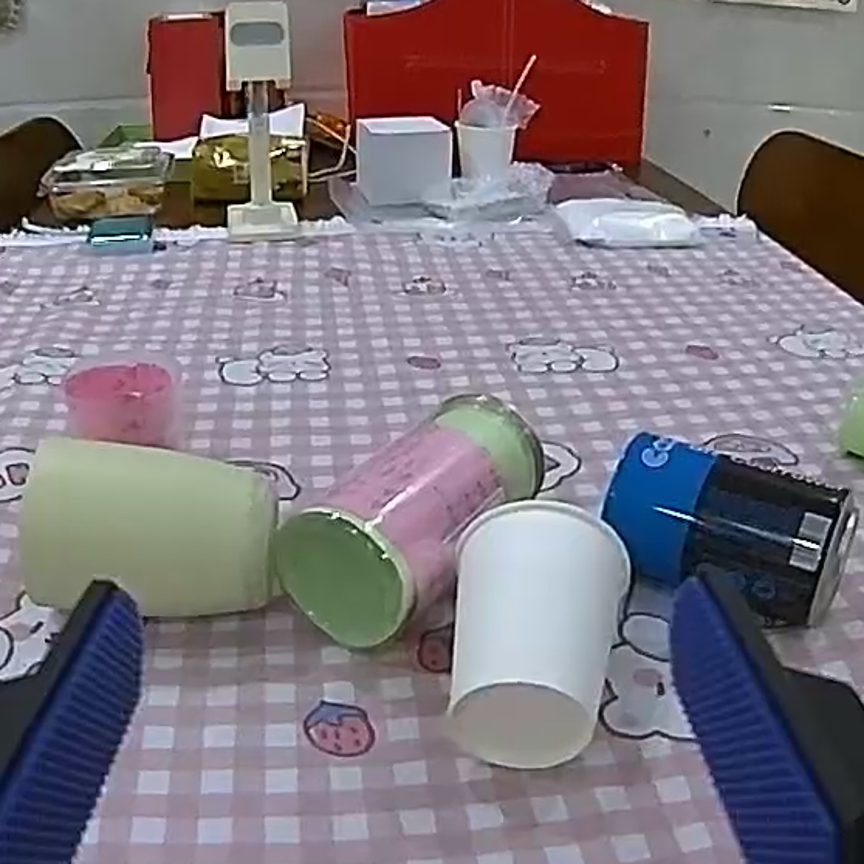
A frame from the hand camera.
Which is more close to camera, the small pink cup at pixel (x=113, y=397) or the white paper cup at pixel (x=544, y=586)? The closer one is the white paper cup.
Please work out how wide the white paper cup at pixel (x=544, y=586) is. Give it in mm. My estimate is 60 mm.
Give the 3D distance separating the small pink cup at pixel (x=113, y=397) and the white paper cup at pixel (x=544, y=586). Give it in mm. The distance is about 244 mm.
